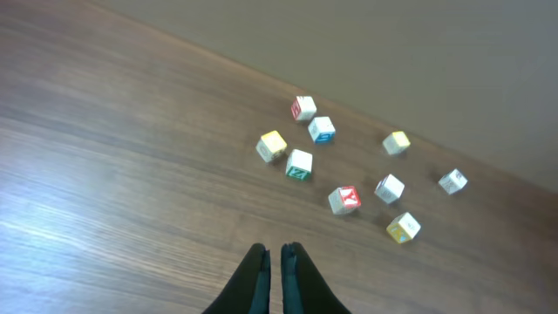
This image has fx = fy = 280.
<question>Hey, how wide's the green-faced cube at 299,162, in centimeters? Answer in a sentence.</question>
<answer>A gripper closing on the green-faced cube at 299,162 needs an opening of about 3.4 cm.</answer>
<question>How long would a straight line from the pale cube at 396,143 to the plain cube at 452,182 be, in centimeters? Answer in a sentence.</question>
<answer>In the real scene, the pale cube at 396,143 and the plain cube at 452,182 are separated by 12.2 cm, point to point.</answer>
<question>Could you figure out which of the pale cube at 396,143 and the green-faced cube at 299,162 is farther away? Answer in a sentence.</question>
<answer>Comparing the green-faced cube at 299,162 and the pale cube at 396,143, the more distant object is the pale cube.</answer>
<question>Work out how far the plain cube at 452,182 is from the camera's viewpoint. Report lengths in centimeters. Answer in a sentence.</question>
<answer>The plain cube at 452,182 has a depth from the camera of 50.6 cm.</answer>
